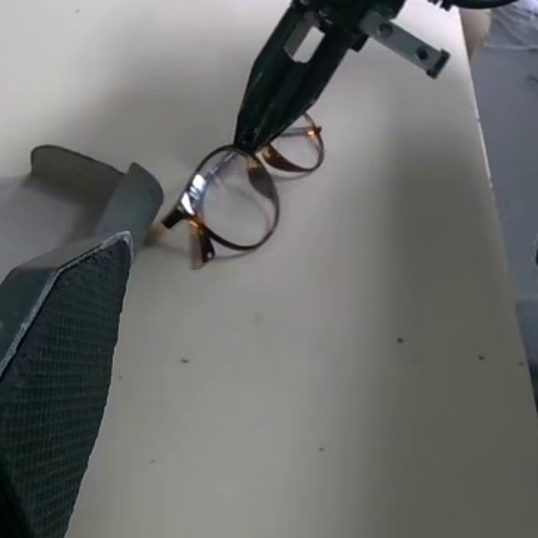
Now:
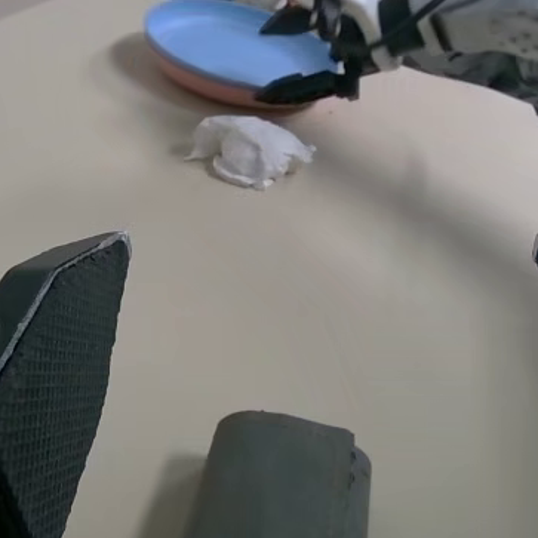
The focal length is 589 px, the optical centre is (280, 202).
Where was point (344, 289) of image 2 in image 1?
[183, 64]
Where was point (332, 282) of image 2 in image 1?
[172, 58]
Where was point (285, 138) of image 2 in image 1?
out of view
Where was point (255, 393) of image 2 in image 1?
[80, 137]
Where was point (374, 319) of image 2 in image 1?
[208, 86]
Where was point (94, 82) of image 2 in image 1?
out of view
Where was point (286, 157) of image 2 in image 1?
out of view
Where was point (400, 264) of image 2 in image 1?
[244, 46]
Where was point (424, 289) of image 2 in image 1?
hidden
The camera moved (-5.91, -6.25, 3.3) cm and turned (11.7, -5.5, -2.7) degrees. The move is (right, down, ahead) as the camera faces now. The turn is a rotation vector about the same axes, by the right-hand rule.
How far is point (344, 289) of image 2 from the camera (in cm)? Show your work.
Match in image 1: (183, 64)
Lens distortion: small
Without the rotation = (183, 64) rotated by (-11.7, 5.5, 2.7) degrees = (246, 185)
Shift in y = 185 - 289 = -104 px
Pixels from centre = 185 - 202 = -17 px
Depth = (focal length * move down - pixels from centre * move ahead) / shift = (589 * (-6.25) - (-17) * 3.3) / (-104) = (-3681.25 - (-56.1)) / (-104) = -3625.15 / (-104) = 34.9 cm
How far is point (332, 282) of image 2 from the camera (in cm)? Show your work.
Match in image 1: (172, 58)
Lens distortion: small
Without the rotation = (172, 58) rotated by (-11.7, 5.5, 2.7) degrees = (236, 179)
Shift in y = 179 - 282 = -103 px
Pixels from centre = 179 - 202 = -23 px
Depth = (focal length * move down - pixels from centre * move ahead) / shift = (589 * (-6.25) - (-23) * 3.3) / (-103) = (-3681.25 - (-75.9)) / (-103) = -3605.35 / (-103) = 35.0 cm
